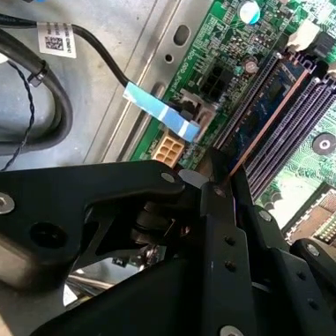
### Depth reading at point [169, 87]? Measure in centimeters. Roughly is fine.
Maybe 16 cm.

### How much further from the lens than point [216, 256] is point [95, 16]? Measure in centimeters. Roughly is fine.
Looks like 8 cm.

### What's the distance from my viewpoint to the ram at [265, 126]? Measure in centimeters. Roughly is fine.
The depth is 15 cm.

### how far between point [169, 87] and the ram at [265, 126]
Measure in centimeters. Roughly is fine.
5 cm

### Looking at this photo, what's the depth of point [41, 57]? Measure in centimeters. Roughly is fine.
18 cm, roughly.

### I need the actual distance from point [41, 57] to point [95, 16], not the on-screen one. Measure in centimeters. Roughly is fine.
3 cm

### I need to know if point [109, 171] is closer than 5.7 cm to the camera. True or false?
false

